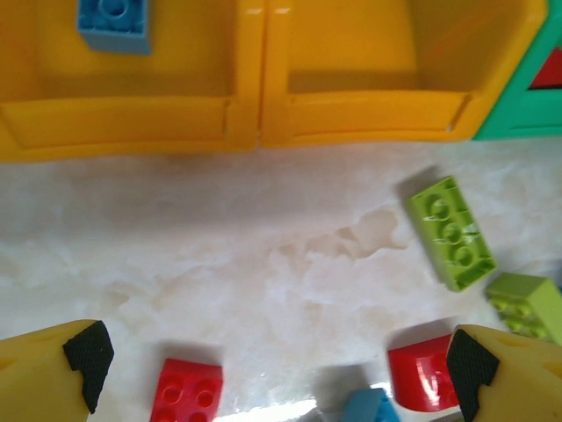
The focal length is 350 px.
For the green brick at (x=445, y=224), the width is 3 cm.
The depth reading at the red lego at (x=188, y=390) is 17 cm.
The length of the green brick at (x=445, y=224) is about 6 cm.
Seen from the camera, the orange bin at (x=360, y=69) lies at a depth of 21 cm.
